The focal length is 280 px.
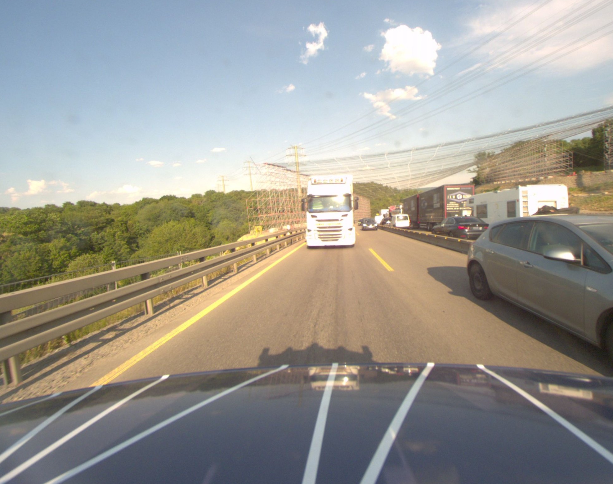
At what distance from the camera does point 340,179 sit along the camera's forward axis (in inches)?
639

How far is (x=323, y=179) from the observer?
16406 mm

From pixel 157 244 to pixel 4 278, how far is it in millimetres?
44389

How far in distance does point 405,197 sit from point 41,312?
121 ft

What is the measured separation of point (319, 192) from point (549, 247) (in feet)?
33.8

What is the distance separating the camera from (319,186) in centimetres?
1371

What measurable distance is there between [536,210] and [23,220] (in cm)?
11492

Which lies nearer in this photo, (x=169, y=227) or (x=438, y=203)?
(x=438, y=203)

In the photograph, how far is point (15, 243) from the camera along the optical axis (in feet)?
264

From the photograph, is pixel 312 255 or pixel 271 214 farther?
pixel 271 214

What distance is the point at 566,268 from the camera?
3186 millimetres

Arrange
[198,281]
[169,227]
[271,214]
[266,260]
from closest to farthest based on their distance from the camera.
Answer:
[198,281] → [266,260] → [169,227] → [271,214]

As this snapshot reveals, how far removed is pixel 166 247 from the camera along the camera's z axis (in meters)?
55.2

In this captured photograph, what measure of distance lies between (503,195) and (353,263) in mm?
9714

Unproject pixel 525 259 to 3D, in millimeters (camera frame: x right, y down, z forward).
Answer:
(2942, 242, 3511)

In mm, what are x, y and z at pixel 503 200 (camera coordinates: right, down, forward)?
(10307, -2130, 13576)

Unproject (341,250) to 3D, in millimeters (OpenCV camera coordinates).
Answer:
(1877, 420, 14302)

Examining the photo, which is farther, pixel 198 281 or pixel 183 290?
pixel 198 281

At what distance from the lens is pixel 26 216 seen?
87.7 meters

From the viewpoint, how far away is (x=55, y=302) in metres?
3.61

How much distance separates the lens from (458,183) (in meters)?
21.5

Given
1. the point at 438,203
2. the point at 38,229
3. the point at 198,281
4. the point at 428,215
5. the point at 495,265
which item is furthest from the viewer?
the point at 38,229

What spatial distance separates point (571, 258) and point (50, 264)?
104 metres
